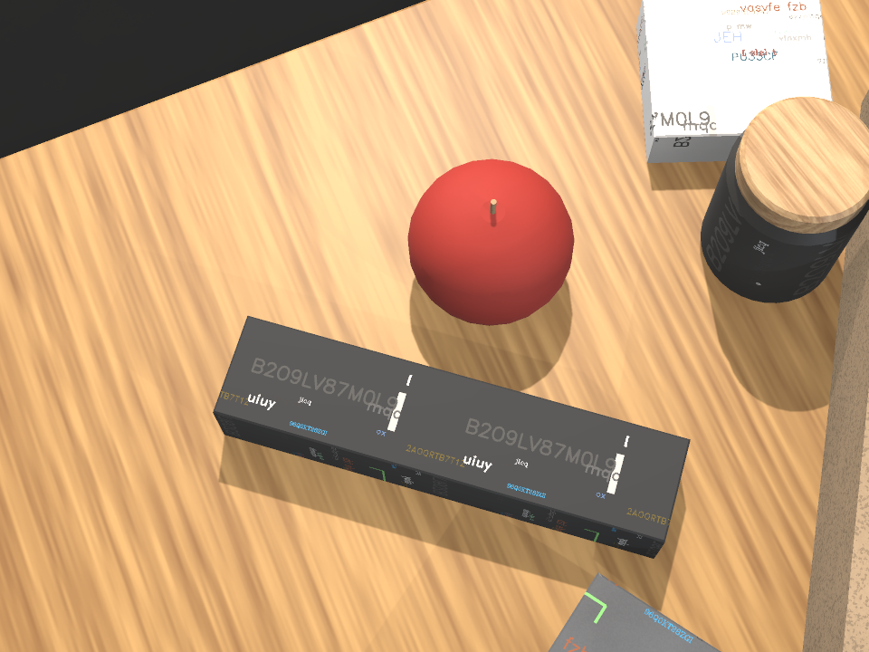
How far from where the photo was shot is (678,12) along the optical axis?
0.73 m

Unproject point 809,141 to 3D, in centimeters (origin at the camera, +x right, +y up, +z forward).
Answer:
(15.6, 7.7, 63.2)

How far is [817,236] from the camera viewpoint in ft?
2.09

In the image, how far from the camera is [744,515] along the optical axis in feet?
2.22

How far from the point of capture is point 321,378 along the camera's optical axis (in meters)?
0.66

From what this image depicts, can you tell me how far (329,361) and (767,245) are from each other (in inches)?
7.66

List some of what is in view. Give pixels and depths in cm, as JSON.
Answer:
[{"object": "jar", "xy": [787, 199], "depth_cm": 62.3}]

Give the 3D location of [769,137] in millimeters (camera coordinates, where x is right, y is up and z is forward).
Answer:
(140, 79, 633)

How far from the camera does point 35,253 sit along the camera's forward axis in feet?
2.37

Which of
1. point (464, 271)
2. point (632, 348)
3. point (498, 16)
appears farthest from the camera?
point (498, 16)

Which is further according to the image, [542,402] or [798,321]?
[798,321]

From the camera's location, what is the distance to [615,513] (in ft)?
2.09

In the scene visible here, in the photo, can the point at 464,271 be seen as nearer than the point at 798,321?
Yes

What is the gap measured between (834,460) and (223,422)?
0.877 ft

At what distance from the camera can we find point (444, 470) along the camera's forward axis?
2.116 feet

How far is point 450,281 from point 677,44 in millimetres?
171

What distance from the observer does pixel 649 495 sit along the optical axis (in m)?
0.64

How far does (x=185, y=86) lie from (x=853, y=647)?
1.00 m
